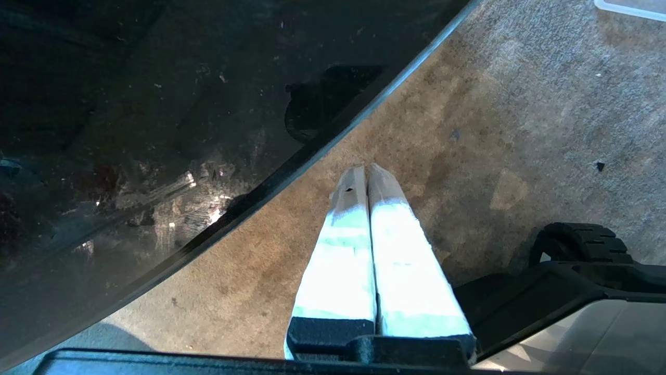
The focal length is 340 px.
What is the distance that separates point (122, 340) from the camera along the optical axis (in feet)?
1.975

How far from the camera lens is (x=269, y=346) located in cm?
59.7

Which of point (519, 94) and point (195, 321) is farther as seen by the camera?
point (195, 321)

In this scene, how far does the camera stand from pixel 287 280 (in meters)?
0.569

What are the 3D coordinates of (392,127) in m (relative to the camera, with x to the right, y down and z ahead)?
(0.090, -0.099, 0.510)

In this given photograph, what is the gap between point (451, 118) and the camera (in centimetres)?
50.4

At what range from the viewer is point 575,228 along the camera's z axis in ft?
1.494

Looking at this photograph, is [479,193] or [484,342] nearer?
[484,342]

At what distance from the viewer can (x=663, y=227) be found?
1.737 feet

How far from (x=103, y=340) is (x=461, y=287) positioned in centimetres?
63.8

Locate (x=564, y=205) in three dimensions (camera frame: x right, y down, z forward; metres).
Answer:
(0.366, 0.020, 0.528)

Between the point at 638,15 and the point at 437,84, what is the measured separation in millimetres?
282

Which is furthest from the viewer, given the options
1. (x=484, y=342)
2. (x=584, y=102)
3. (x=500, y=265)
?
(x=500, y=265)

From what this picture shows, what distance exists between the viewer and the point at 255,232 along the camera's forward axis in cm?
55.0

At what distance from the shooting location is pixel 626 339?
30.4 cm

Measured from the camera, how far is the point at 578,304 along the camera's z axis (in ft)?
0.986

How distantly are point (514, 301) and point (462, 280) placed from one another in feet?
0.699

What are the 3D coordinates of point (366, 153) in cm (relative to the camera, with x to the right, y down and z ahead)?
(5.1, -6.0, 52.0)

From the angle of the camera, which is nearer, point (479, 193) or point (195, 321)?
point (479, 193)

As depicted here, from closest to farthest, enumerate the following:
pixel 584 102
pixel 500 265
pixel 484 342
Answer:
pixel 484 342, pixel 584 102, pixel 500 265

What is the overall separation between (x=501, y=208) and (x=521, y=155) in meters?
0.086

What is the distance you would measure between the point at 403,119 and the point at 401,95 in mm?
34

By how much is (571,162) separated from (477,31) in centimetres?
24.5
